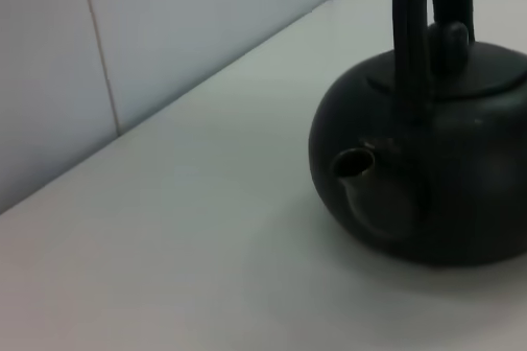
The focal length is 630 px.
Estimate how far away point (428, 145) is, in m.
0.27
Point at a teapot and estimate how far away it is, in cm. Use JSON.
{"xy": [464, 162], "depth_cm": 26.9}
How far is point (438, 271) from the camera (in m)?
0.31
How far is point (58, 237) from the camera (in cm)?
38.1
